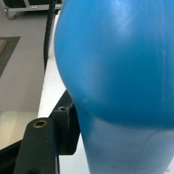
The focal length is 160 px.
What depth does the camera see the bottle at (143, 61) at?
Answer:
41mm
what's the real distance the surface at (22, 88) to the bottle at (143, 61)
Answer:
1248mm
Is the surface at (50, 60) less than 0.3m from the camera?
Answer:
no
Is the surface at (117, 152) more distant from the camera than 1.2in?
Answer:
yes
